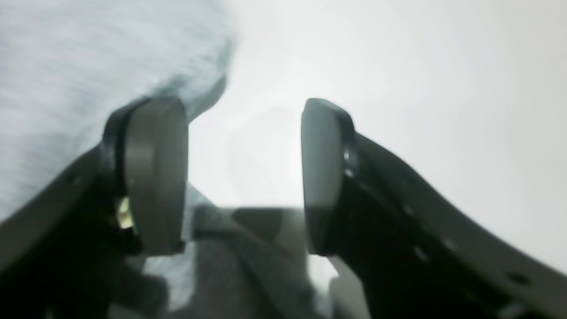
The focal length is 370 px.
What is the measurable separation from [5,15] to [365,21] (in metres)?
0.12

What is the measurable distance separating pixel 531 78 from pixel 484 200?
0.04m

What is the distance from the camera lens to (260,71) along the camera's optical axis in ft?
0.40

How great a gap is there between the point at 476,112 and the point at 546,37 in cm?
3.6

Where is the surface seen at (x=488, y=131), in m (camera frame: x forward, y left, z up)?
(0.122, -0.066, 0.009)

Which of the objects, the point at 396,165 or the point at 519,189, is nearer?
the point at 396,165

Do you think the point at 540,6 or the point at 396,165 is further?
the point at 540,6

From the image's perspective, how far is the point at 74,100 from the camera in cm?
10.9

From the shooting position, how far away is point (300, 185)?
0.12m

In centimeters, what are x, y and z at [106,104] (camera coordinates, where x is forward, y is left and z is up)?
(11.0, 5.5, 1.7)

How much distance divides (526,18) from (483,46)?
1.8cm

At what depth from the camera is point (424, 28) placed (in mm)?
126

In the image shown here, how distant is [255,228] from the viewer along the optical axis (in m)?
0.11

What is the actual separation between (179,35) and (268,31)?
0.097 feet

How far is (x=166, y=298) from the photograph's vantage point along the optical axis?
10.4cm

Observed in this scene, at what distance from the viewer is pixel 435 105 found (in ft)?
0.40

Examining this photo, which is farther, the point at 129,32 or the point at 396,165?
the point at 129,32

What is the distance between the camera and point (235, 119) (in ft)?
0.39

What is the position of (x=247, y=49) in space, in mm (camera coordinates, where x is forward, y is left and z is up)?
(123, 12, 37)

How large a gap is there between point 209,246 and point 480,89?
10.0cm

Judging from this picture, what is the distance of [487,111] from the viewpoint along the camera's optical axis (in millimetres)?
123
